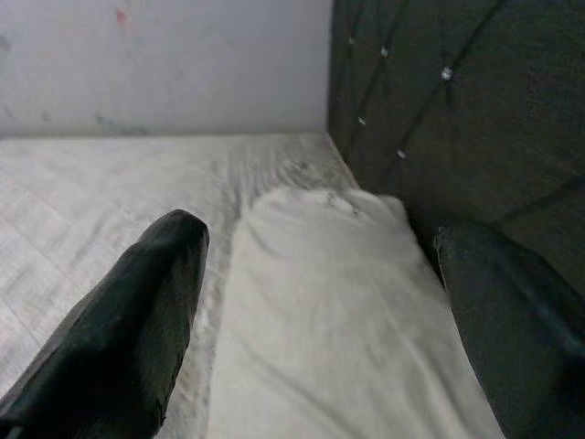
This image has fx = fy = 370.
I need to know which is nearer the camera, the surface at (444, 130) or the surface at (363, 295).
the surface at (363, 295)
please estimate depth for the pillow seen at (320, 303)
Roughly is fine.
roughly 418 mm
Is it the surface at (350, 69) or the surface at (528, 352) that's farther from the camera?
the surface at (350, 69)
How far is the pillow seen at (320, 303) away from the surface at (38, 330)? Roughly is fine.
roughly 455 mm
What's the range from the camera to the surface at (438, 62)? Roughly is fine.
roughly 561 mm
